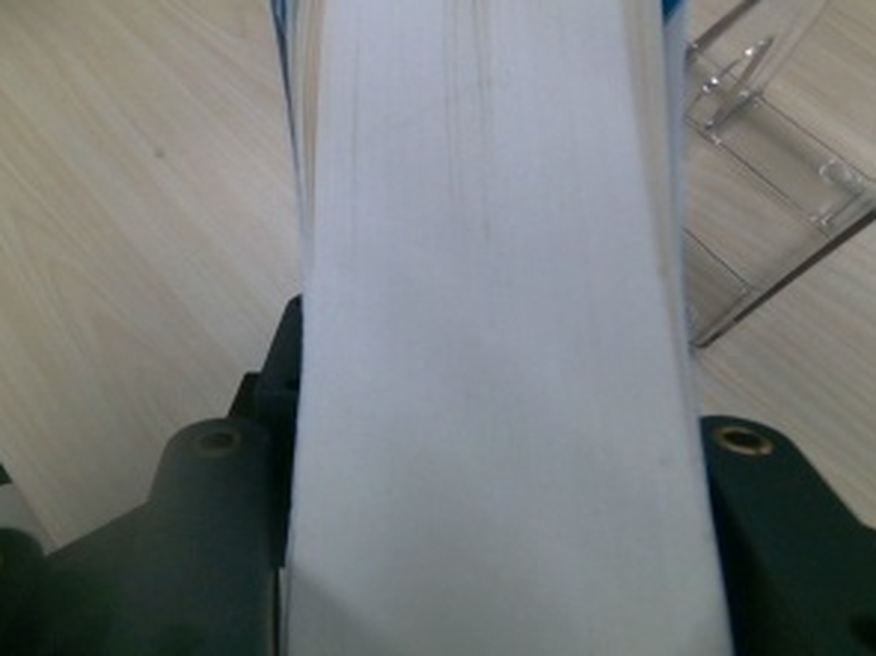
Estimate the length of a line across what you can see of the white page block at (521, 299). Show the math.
True size ≈ 4.4 cm
Edges: (304, 301), (681, 298)
Size in pixels = √((681 - 304)² + (301 - 298)²) = 377 px
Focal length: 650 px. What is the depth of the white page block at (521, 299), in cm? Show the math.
Distance from the camera = focal length · true size / size in pixels = 650 · 4.4 / 377 = 7.6 cm
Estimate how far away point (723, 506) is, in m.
0.067
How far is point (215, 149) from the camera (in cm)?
35.8
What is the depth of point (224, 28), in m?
0.393
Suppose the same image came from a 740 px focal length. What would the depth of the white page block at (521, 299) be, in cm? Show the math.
Distance from the camera = focal length · true size / size in pixels = 740 · 4.4 / 377 = 8.6 cm
